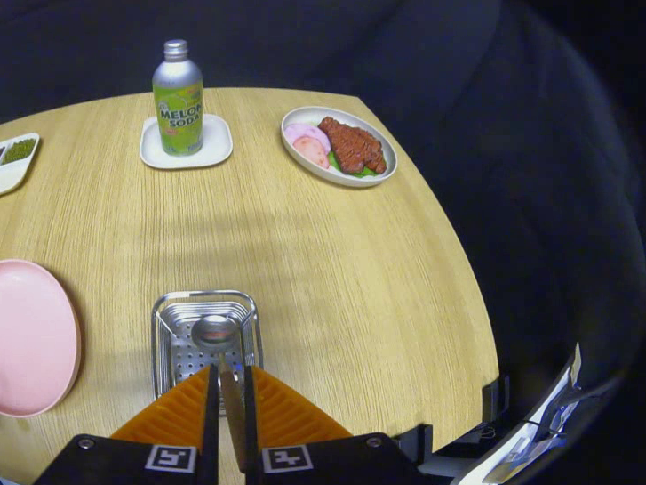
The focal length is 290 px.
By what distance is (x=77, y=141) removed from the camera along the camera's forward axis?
333 mm

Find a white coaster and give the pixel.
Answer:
(217, 149)

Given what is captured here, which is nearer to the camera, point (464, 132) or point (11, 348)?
point (11, 348)

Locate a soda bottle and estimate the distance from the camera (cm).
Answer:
(179, 100), 26.9 cm

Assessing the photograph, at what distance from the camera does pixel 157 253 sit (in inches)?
11.07

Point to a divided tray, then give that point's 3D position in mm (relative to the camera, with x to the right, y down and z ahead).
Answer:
(2, 168), at (-497, -157, 236)

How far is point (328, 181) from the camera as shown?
1.351 feet

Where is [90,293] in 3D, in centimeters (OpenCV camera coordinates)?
(-23.9, 6.2, 22.9)

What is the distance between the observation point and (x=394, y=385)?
0.282 m

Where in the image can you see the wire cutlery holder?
(169, 313)

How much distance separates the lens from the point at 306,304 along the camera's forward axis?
11.88 inches

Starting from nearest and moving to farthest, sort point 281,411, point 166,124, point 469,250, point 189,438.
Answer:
point 189,438, point 281,411, point 166,124, point 469,250

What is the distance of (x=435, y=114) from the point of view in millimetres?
666

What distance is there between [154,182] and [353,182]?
10.65 inches

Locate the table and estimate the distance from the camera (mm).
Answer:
(367, 277), 344 mm

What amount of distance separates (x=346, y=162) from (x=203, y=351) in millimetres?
333

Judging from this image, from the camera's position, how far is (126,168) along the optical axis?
331 mm

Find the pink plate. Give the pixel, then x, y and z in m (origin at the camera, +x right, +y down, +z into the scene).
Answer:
(34, 340), at (-0.284, 0.118, 0.170)

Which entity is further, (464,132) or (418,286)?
(464,132)

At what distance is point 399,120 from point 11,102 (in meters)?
1.049

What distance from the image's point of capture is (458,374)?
0.315 metres

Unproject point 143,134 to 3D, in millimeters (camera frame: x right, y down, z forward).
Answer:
(-262, -199, 360)

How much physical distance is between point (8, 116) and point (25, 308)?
0.672 m
